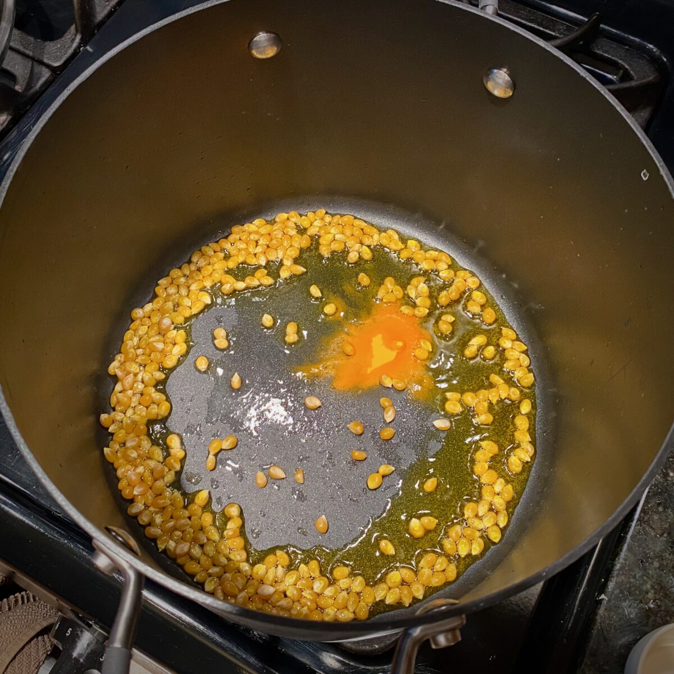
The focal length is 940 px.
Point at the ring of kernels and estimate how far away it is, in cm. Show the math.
Location: (164, 461)
Edges: (110, 374), (524, 465)
Apparent size = sqrt((524 - 110)^2 + (465 - 374)^2) = 424 px
True size: about 20.3 cm
Depth = focal length * true size / apparent size = 940 * 20.3 / 424 = 45.0 cm
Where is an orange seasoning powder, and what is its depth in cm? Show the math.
Location: (374, 351)
Edges: (302, 371), (428, 335)
Apparent size = sqrt((428 - 302)^2 + (371 - 335)^2) = 131 px
True size: about 6.6 cm
Depth = focal length * true size / apparent size = 940 * 6.6 / 131 = 47.4 cm
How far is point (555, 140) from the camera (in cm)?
42.0
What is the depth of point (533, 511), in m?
0.441
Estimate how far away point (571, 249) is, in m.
0.442
